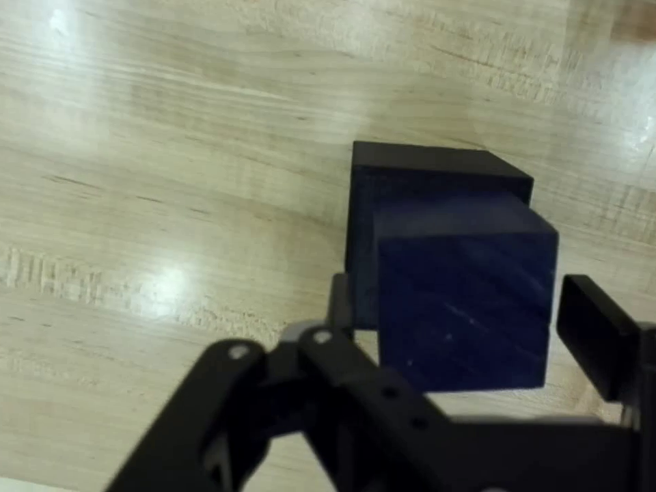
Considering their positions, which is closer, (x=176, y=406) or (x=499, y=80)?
(x=176, y=406)

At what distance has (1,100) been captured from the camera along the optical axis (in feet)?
0.826

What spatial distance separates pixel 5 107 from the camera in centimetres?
25.3

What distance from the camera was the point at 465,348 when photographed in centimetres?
14.1

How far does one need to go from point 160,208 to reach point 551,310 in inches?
7.80

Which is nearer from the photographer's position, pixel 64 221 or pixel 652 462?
pixel 652 462

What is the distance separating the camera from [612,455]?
8.2cm

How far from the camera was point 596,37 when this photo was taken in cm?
21.8

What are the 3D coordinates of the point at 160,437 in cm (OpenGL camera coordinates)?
(-2.9, -3.3, -8.9)

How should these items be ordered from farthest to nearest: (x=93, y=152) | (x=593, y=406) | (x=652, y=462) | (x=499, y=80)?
(x=593, y=406) → (x=93, y=152) → (x=499, y=80) → (x=652, y=462)

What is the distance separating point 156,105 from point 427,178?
143 millimetres

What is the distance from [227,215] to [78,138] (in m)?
0.079

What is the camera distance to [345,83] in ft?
0.771

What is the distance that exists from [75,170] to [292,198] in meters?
0.108

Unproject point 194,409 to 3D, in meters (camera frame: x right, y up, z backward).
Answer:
(-0.025, -0.030, -0.096)

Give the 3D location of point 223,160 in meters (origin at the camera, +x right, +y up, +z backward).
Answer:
(-0.051, 0.042, -0.252)

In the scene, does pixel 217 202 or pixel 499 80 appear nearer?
pixel 499 80

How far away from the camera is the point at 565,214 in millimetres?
246

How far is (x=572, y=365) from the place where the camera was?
0.898 feet

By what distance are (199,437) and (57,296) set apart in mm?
233

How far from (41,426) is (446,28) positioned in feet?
1.041

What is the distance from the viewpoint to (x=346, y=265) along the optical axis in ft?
0.635

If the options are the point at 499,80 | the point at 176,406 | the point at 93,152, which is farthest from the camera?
the point at 93,152
